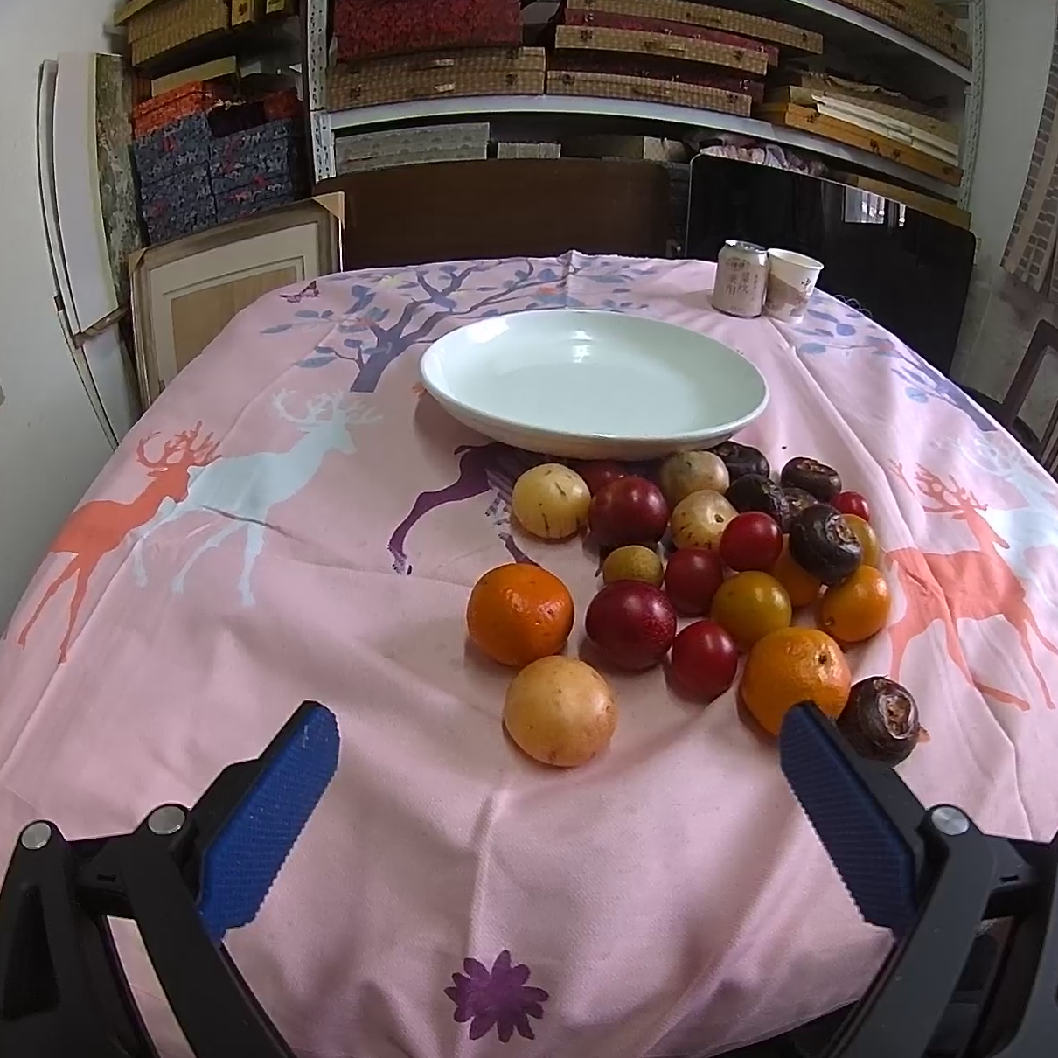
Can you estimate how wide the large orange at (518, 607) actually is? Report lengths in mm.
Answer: 43 mm
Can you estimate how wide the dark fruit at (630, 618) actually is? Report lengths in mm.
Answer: 36 mm
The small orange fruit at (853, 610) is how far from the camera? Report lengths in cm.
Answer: 23.1 cm
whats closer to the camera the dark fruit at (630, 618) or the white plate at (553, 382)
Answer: the dark fruit
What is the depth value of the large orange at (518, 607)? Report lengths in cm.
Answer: 21.2 cm
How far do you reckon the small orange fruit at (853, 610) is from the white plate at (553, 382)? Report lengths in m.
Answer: 0.284 m
